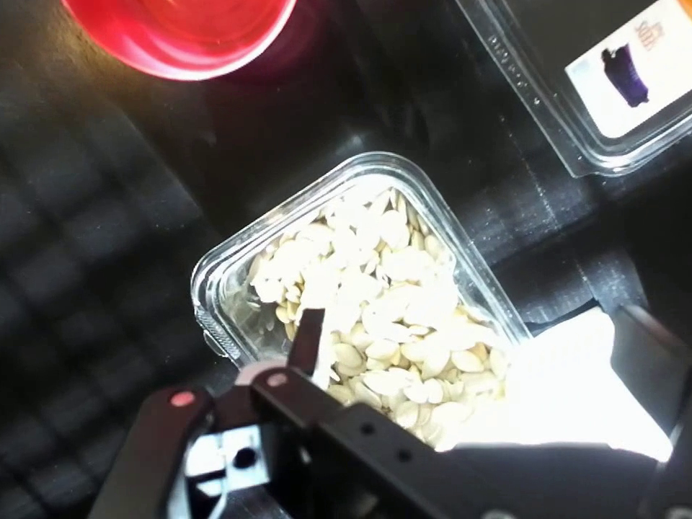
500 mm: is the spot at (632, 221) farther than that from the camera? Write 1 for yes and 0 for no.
0
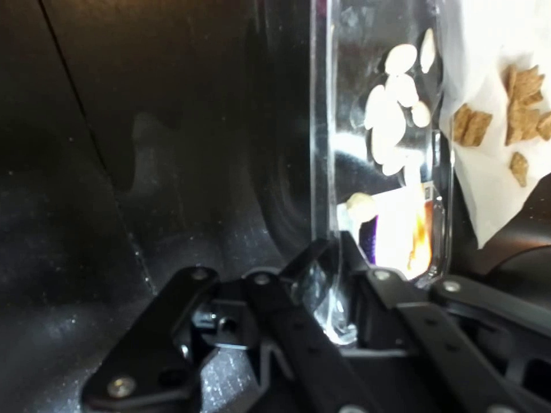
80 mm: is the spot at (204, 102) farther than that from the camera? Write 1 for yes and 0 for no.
1
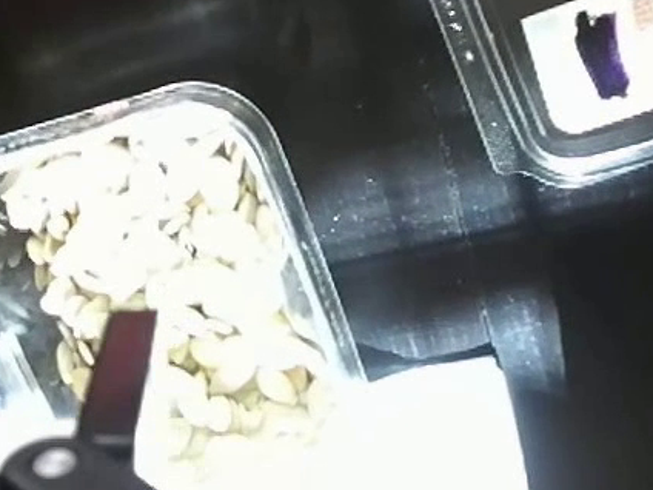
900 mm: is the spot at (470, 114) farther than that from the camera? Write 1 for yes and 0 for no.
0
